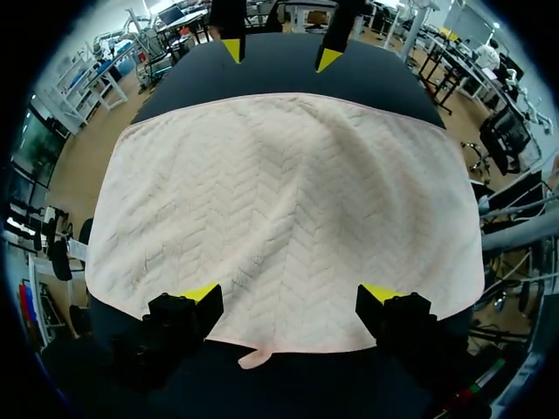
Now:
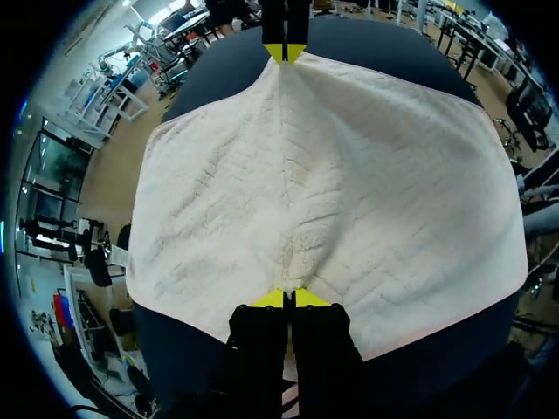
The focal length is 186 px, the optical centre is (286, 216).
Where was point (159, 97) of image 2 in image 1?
[139, 90]
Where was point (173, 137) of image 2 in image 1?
[139, 138]
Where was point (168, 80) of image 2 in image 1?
[151, 74]
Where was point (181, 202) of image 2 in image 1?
[137, 202]
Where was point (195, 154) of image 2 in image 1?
[155, 157]
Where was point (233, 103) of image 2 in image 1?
[197, 113]
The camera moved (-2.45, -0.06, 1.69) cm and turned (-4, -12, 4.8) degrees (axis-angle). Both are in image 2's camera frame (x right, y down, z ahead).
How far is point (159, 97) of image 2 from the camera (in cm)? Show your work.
In image 1: (139, 90)
Lens distortion: too large to triangulate
Depth ≈ 163.6 cm
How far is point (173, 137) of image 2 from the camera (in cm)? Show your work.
In image 1: (139, 138)
Lens distortion: too large to triangulate
Depth ≈ 25.2 cm
